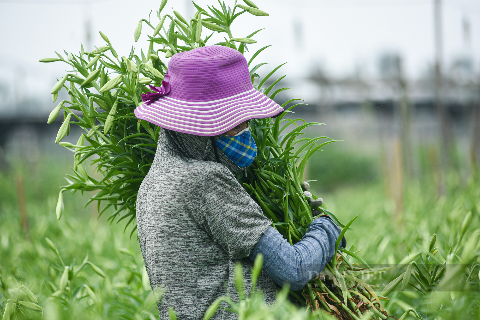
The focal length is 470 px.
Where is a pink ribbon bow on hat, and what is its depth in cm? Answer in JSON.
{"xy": [158, 90], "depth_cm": 125.1}
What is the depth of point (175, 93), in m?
1.225
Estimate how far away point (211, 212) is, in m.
1.117
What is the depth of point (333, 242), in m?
1.229
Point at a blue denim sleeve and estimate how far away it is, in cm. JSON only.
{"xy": [298, 253], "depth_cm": 114.9}
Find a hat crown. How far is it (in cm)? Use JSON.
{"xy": [208, 74], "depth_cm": 118.0}
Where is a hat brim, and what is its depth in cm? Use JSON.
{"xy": [207, 112], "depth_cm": 116.6}
